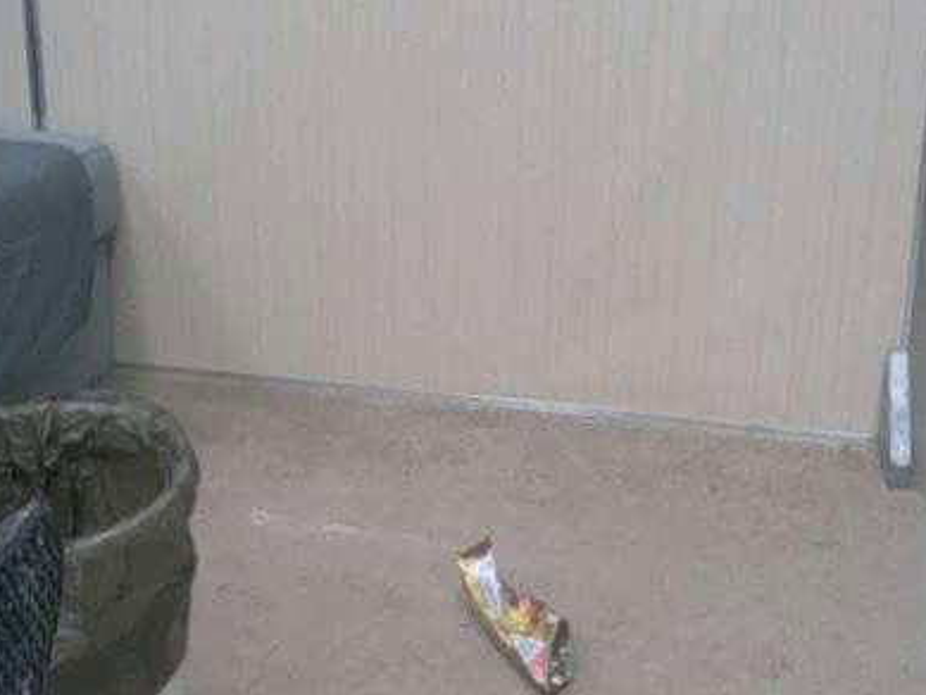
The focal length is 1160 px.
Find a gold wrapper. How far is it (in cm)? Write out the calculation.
Position in the image: (532, 634)
Edge pixels: (460, 553), (570, 675)
Apparent size = √((570 - 460)² + (675 - 553)²) = 164 px
Real size ≈ 18.0 cm
Depth = focal length · real size / apparent size = 1160 · 18.0 / 164 = 127.3 cm
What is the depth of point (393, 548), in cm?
138.8
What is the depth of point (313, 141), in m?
1.754
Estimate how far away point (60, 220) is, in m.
1.652
